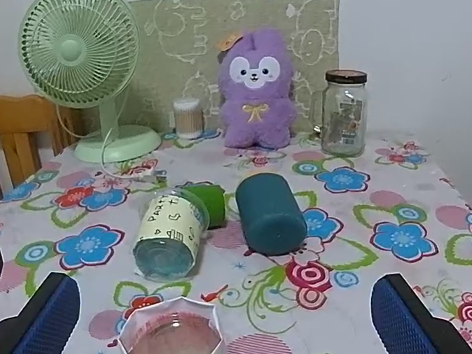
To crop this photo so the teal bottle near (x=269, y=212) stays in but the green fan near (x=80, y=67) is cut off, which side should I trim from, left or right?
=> left
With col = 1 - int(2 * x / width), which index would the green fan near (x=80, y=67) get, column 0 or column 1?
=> column 1
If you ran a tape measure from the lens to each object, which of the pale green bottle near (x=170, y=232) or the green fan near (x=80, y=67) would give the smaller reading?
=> the pale green bottle
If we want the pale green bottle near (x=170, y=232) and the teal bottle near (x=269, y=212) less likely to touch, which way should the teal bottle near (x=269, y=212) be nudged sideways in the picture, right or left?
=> right
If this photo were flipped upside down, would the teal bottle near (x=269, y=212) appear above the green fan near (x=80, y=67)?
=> yes
